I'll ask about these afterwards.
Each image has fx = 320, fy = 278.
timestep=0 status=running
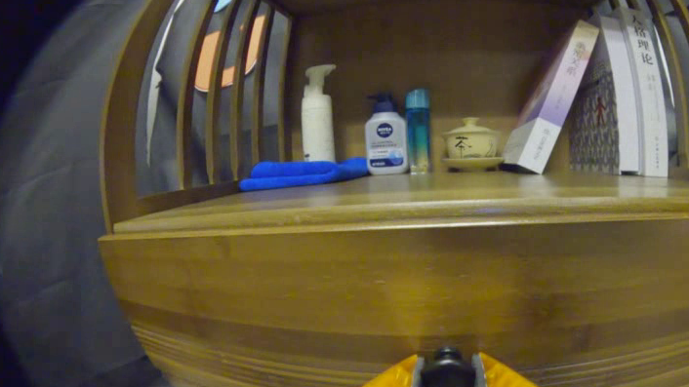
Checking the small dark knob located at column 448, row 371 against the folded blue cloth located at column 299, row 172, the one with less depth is the small dark knob.
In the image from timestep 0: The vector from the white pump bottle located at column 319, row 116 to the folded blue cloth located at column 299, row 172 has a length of 11.4 cm.
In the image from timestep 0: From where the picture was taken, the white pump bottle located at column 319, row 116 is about 44.7 cm away.
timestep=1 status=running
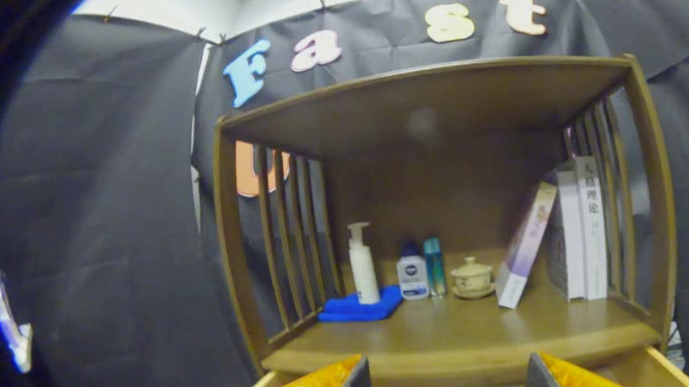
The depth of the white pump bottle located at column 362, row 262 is 62.0 cm.
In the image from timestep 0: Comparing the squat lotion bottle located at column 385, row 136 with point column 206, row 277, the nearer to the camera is point column 206, row 277.
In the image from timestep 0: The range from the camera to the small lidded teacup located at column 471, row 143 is 38.5 cm.
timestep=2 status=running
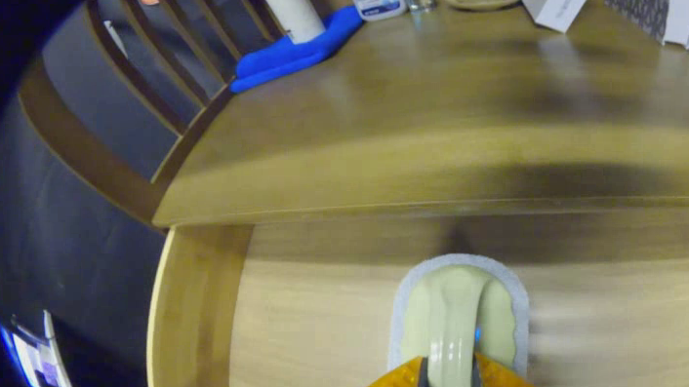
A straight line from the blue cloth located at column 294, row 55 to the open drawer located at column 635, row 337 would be 43.4 cm long.
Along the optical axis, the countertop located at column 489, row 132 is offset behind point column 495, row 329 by 3.3 cm.
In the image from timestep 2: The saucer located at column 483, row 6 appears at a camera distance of 26.7 cm.
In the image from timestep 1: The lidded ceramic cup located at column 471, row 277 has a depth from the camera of 53.5 cm.
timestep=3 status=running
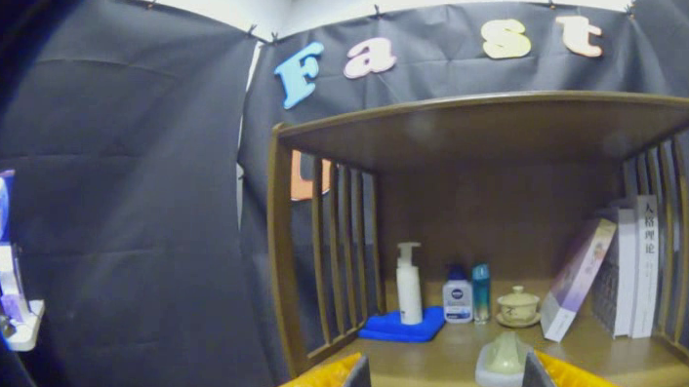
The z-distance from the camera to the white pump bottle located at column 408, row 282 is 58.3 cm.
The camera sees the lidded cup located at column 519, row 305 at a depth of 47.2 cm.
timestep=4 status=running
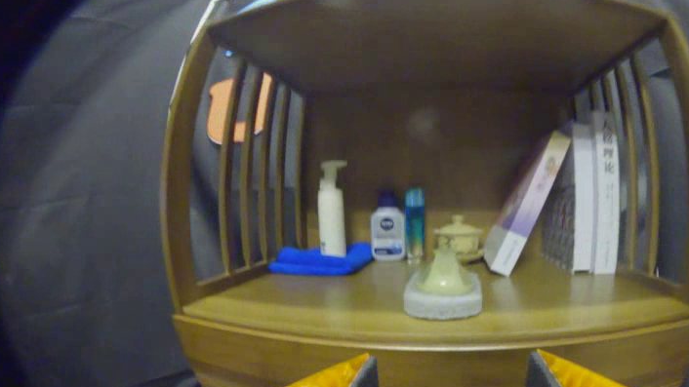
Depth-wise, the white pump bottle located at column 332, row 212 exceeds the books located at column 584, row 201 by 20.3 cm.
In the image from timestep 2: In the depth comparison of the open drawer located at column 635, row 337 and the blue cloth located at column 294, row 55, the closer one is the open drawer.
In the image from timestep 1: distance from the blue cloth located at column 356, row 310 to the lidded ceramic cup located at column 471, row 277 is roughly 22.7 cm
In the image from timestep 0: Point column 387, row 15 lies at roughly 48.1 cm from the camera.
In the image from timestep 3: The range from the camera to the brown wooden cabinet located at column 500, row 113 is 34.0 cm.
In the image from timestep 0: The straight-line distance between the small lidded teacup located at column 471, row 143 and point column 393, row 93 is 17.6 cm.
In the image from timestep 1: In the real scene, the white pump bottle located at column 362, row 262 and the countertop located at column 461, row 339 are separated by 28.8 cm, point to point.
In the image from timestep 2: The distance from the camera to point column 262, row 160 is 23.4 cm.
